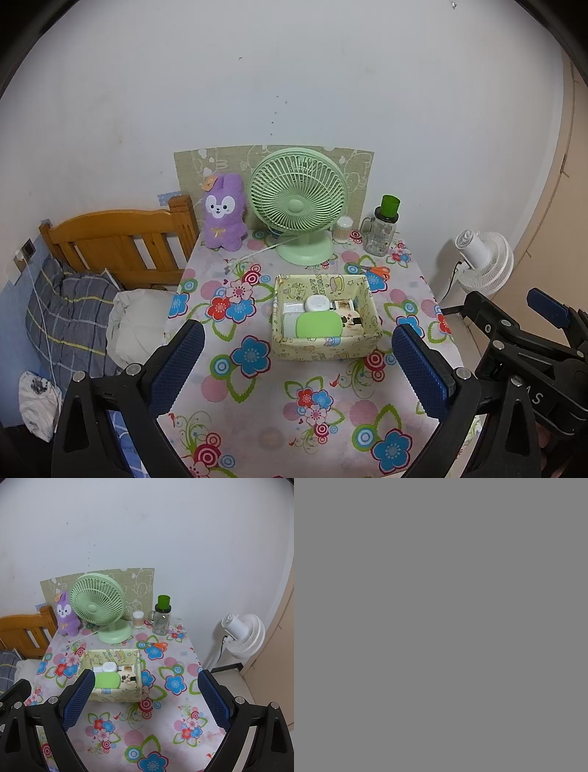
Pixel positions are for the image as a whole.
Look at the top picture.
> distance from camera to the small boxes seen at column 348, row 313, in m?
About 0.482 m from the camera.
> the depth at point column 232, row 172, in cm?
That's 62.1 cm.
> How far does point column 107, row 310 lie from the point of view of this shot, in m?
About 0.636 m from the camera.
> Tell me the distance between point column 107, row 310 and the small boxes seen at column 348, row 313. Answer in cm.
Close to 87.2 cm.
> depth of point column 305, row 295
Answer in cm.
I'd estimate 50.7 cm.
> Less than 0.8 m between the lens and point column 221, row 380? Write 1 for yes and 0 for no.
1
